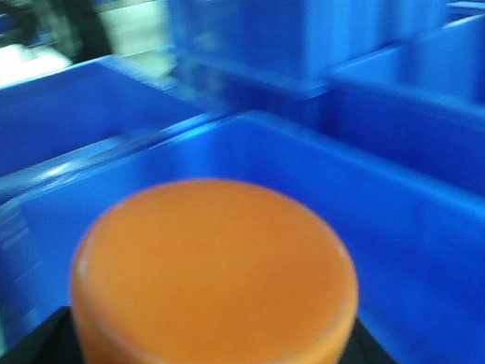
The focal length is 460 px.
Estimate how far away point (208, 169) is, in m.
0.625
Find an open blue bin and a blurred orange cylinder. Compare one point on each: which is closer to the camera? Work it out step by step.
Open blue bin: at (412, 243), depth: about 41.7 cm
Blurred orange cylinder: at (212, 280), depth: about 7.6 cm
Compare the depths: 7.6 < 41.7
Closer to the camera: blurred orange cylinder
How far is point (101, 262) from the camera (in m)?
0.080
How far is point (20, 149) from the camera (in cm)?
90.6
